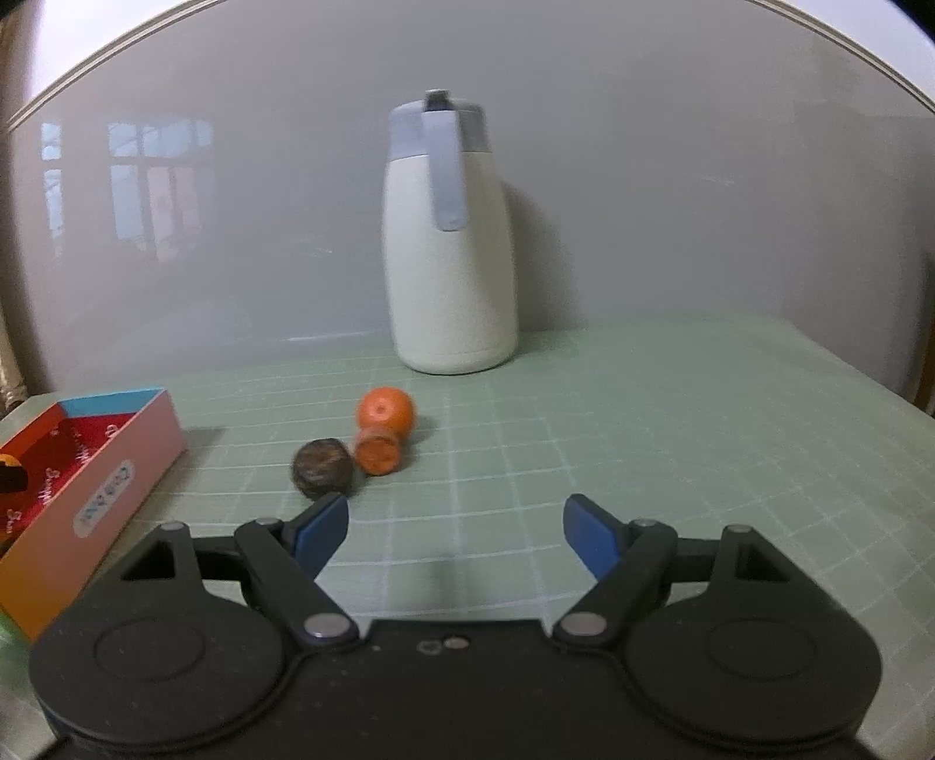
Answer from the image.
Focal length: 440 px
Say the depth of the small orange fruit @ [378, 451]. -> Roughly 26.4 cm.
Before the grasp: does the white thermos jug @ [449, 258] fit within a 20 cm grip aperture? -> Yes.
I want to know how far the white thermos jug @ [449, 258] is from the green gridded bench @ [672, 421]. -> Roughly 22.6 cm.
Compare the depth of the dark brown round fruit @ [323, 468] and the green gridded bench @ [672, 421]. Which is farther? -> The green gridded bench.
